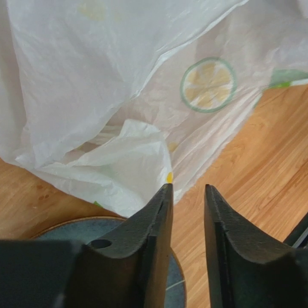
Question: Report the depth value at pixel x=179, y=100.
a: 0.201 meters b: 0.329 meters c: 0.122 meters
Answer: b

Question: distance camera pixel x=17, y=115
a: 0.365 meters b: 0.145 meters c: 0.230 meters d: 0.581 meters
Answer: c

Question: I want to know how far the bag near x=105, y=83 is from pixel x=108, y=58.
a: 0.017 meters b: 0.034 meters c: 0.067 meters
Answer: a

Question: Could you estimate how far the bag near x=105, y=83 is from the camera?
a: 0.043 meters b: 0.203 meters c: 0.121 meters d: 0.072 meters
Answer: b

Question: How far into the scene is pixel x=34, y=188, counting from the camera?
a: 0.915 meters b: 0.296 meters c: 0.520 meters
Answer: b

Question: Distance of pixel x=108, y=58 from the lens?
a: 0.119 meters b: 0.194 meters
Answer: b

